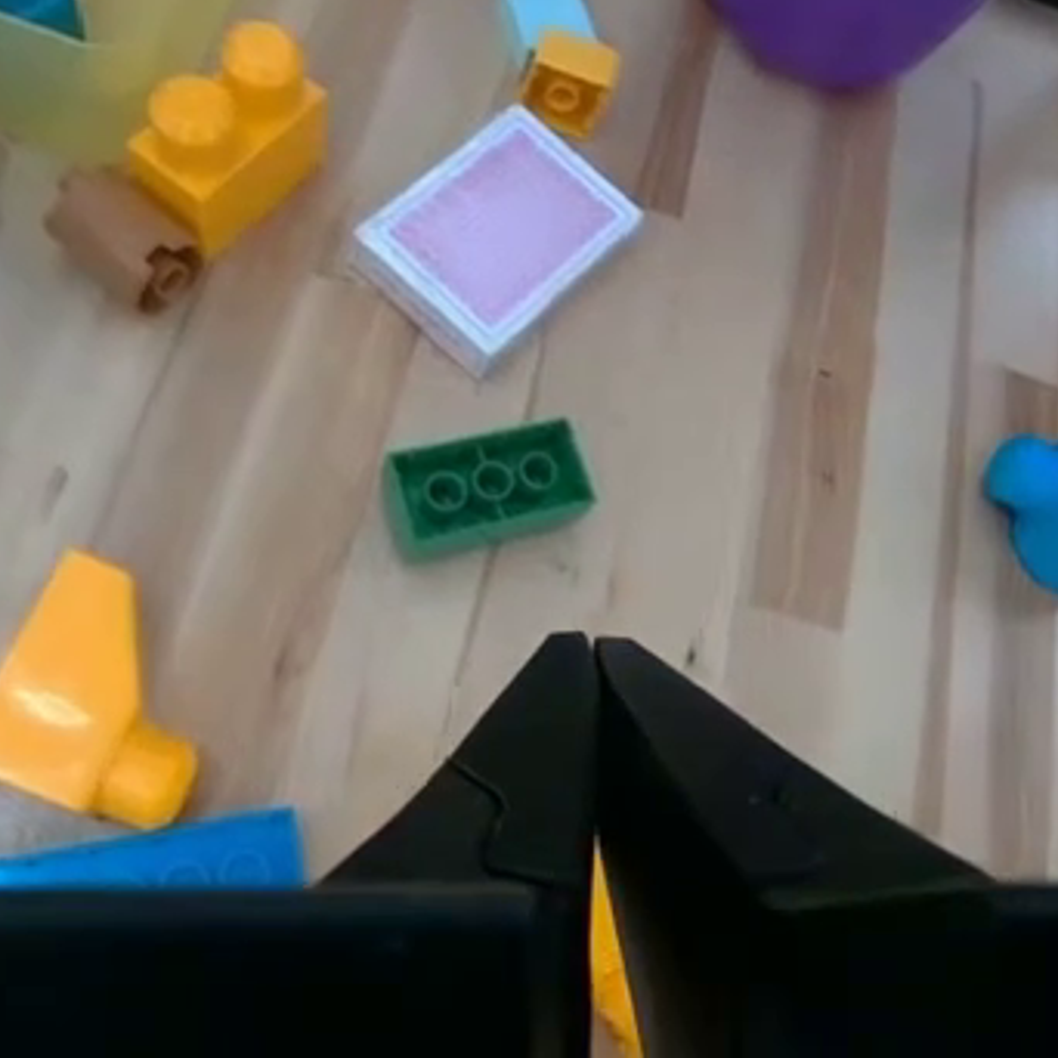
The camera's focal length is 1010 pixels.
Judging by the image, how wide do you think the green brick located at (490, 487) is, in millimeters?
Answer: 35 mm, roughly.
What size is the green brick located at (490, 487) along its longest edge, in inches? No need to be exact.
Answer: It's 3 in long.
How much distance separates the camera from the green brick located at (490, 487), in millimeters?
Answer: It's about 332 mm away.
